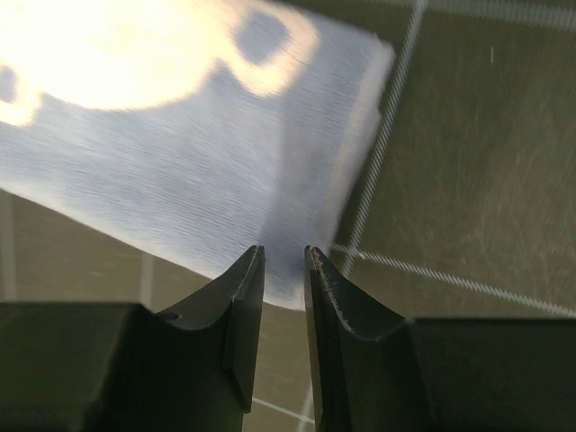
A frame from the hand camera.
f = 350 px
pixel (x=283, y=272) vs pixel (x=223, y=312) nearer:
pixel (x=223, y=312)
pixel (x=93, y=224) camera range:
20.3cm
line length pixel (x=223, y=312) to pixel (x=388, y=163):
10.7cm
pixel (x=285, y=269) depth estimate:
17.9cm
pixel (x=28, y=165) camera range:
19.7cm
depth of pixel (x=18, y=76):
18.3cm
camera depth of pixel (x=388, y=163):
15.5cm
